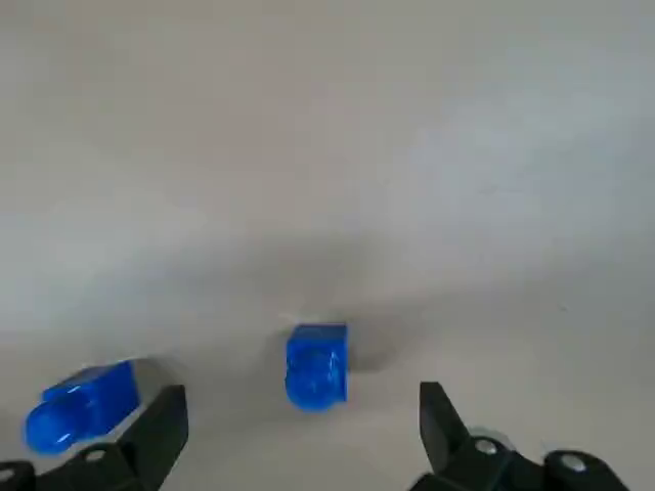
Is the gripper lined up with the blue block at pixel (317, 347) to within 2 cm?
Yes

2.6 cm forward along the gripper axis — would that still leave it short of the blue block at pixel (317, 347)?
Yes

